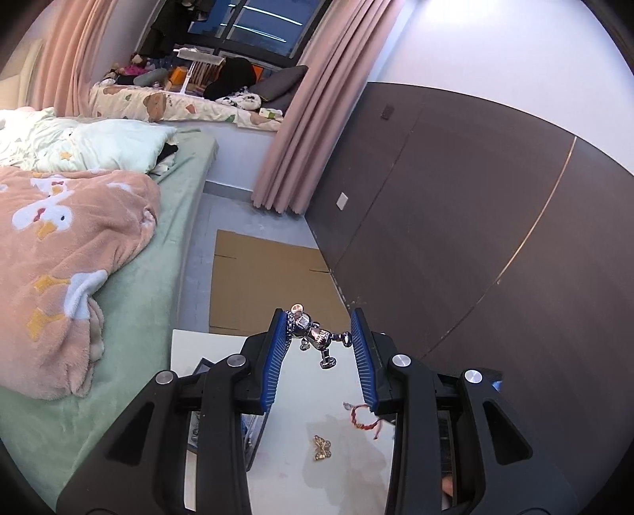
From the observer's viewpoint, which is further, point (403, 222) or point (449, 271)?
point (403, 222)

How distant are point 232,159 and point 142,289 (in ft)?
4.752

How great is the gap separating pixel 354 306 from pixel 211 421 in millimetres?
1229

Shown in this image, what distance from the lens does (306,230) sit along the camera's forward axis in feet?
6.012

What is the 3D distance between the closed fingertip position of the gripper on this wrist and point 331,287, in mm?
1273

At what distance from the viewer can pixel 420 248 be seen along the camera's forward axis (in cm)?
92.9

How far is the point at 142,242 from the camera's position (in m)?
0.426

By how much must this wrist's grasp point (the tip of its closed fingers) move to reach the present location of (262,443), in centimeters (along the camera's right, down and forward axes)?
(-7.4, 22.3, 12.2)

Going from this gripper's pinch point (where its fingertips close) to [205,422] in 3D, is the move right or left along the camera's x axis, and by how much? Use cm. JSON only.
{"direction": "left", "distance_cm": 2.9}

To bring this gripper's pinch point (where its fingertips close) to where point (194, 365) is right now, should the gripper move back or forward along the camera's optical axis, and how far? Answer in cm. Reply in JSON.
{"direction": "forward", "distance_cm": 17.4}

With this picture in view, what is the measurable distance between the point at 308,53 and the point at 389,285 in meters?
2.264

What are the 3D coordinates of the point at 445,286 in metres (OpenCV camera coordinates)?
(0.465, 0.115, 0.792)

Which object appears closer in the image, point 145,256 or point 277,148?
point 145,256

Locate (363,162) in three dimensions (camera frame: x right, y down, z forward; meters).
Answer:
(0.278, -0.552, 1.371)

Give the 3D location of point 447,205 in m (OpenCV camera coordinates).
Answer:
(0.504, -0.189, 0.832)

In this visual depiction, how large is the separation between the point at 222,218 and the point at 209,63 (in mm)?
1124

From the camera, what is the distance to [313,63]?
120.3 centimetres

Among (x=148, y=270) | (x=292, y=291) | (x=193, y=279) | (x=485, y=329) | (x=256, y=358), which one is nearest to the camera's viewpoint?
(x=256, y=358)

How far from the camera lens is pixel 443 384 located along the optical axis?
6.6 cm

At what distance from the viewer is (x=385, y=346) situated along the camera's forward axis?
8.7 cm

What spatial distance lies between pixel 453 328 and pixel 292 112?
1469 mm

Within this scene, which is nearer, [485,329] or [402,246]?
[485,329]

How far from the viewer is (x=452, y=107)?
0.822 metres

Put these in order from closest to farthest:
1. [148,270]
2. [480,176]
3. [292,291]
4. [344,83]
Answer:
[148,270] → [480,176] → [292,291] → [344,83]

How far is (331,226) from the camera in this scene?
157.5cm

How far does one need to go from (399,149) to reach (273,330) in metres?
1.237

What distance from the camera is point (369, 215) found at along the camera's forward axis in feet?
4.094
